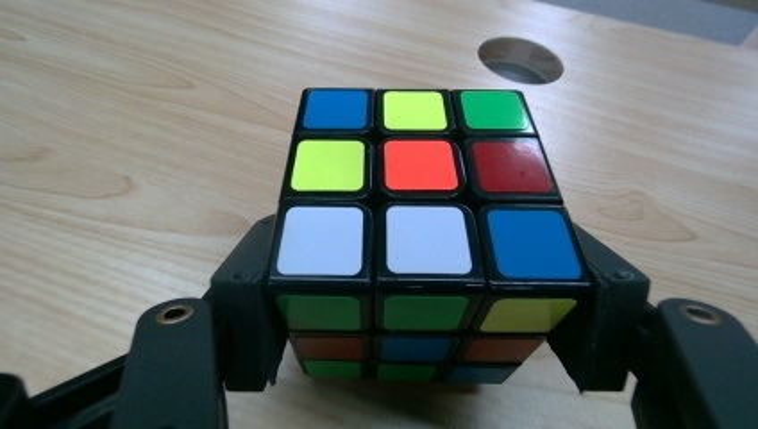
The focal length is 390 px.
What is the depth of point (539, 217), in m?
0.072
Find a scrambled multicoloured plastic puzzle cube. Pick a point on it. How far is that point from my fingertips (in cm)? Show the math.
Where the fingertips would meet: at (408, 237), depth ≈ 11.2 cm
Scrambled multicoloured plastic puzzle cube: at (428, 272), depth ≈ 6.5 cm
Ahead = object depth - fingertip depth = 6.5 - 11.2 = -4.7 cm
Right of the fingertips ≈ 0.0 cm
Down from the fingertips ≈ 0.3 cm
Straight-line distance = √(ahead² + right² + down²) = √((-4.7)² + 0.0² + 0.3²) = 4.7 cm
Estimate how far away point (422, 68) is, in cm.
21.3
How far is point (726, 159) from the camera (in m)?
0.185
